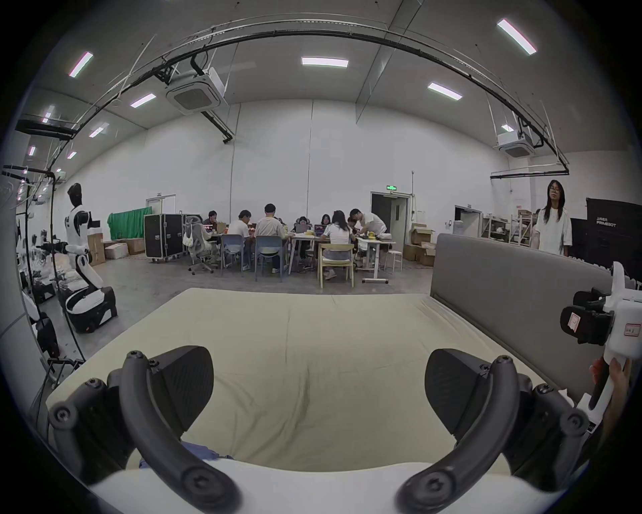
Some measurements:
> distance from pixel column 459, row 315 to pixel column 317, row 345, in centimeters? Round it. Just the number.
94
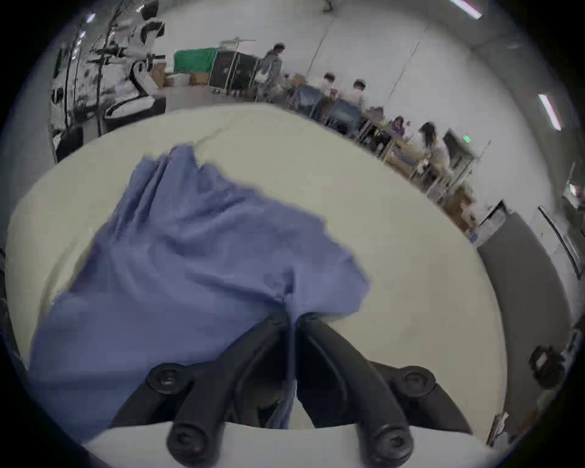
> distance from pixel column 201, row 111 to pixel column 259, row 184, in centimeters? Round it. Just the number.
54
